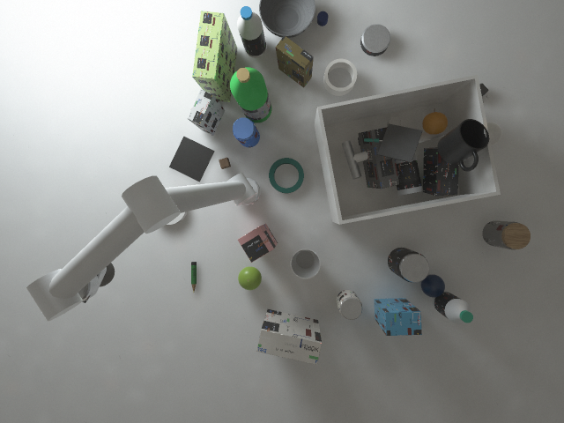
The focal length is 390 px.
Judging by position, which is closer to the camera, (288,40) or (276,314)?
(288,40)

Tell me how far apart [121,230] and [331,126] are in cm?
76.8

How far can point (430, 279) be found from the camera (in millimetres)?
1135

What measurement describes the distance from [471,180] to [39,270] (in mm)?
1334

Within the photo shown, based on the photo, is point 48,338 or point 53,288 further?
point 48,338

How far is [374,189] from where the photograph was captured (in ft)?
3.91

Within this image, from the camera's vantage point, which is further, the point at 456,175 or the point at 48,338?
the point at 48,338

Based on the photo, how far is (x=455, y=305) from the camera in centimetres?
106.1

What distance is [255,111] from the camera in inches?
42.08

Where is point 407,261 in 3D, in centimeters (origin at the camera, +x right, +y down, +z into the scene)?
(33.5, 13.3, 104.7)

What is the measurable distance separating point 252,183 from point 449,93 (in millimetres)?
609

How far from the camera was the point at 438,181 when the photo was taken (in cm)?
106.5

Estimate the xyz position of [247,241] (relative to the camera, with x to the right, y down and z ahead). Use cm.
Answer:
(-9.1, 7.9, 102.1)

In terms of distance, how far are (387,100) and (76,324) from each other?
115.0 centimetres

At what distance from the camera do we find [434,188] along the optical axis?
3.547 ft

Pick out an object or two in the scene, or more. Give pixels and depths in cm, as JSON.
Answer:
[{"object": "can", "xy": [375, 40], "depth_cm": 115.7}, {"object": "mug", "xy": [458, 148], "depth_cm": 95.9}, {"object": "bottle", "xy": [408, 177], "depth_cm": 111.9}]

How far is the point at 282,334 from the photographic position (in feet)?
3.29

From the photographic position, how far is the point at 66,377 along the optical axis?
1.24 metres
